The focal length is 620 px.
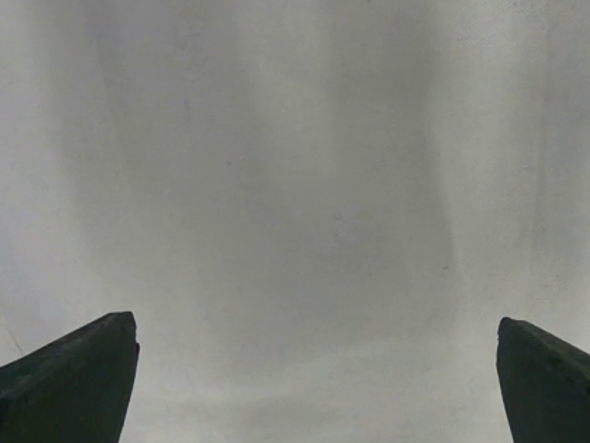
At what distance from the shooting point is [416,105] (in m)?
0.163

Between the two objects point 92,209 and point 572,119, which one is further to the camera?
point 92,209

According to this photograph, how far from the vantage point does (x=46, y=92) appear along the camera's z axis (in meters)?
0.194

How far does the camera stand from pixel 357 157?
6.81 inches

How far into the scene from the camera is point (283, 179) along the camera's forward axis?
18.2cm

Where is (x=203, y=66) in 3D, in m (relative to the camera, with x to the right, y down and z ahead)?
(-0.025, -0.043, 0.176)

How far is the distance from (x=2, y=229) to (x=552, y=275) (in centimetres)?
18.3

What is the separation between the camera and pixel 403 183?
0.564ft

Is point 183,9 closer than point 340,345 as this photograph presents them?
Yes

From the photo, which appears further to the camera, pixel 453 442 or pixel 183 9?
pixel 453 442

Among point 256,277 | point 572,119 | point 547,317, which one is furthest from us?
point 256,277

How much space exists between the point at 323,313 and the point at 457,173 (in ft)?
0.204

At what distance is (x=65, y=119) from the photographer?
0.196 m

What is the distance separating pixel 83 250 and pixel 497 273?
5.37 inches

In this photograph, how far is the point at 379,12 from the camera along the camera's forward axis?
0.514 ft

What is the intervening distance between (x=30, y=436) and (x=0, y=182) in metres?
0.138

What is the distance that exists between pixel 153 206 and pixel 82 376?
0.088 meters

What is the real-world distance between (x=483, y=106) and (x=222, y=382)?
13.0 centimetres

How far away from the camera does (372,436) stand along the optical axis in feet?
0.686

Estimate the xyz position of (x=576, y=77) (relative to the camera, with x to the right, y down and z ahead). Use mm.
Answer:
(69, -35, 149)

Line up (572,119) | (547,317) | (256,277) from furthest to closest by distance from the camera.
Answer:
1. (256,277)
2. (547,317)
3. (572,119)

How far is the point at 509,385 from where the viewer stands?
0.136 m

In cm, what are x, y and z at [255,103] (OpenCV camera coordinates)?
(-1.1, -3.3, 17.6)
